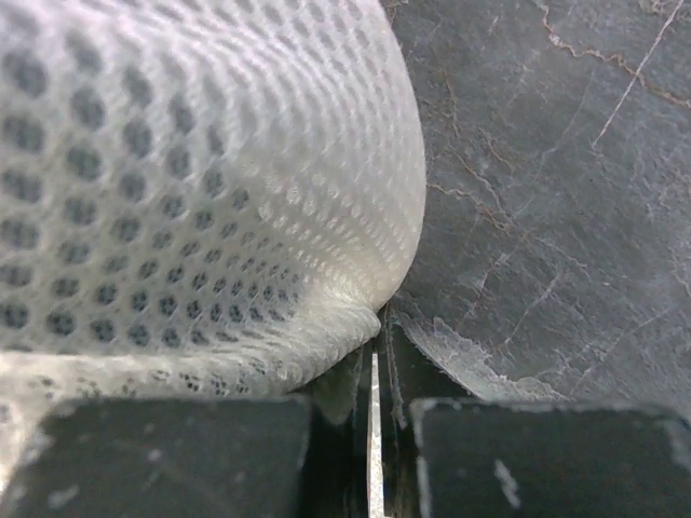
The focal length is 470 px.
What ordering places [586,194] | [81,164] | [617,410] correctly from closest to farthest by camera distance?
[617,410]
[81,164]
[586,194]

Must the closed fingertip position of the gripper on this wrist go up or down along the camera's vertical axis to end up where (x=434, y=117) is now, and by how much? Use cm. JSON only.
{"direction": "up", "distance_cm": 5.9}

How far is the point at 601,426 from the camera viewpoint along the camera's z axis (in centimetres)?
3.1

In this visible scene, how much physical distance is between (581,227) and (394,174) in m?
0.05

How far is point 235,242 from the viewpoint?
0.247 ft

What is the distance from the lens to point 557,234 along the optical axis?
0.396ft

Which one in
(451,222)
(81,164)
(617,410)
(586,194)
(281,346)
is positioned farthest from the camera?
(451,222)

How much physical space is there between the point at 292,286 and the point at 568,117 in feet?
0.27

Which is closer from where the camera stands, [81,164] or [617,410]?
[617,410]

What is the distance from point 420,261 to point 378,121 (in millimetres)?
57

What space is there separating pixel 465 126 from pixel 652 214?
0.05 metres

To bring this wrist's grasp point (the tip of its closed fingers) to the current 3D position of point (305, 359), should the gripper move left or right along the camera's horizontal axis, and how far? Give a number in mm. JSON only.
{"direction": "left", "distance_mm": 18}

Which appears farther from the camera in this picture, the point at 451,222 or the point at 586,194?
the point at 451,222

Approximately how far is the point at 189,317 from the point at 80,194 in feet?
0.09

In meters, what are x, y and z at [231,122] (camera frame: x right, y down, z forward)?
(-0.016, -0.019, 0.066)

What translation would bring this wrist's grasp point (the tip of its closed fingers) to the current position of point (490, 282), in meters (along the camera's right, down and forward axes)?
(0.032, -0.011, -0.016)

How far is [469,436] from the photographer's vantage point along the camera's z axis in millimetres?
32

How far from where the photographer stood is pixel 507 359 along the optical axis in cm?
13.4

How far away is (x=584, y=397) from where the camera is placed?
4.88 inches

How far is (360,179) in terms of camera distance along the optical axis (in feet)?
0.32

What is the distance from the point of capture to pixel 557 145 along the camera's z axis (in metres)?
0.12

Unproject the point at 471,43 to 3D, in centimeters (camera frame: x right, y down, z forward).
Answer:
(3.5, -5.9, 12.5)

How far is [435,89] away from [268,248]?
0.259 ft

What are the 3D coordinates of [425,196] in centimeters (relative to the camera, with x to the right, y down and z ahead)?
(2.4, -1.9, 13.9)

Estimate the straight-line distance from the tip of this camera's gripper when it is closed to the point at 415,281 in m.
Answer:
0.02

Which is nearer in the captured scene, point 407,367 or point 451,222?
point 407,367

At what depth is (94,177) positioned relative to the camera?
2.17 inches
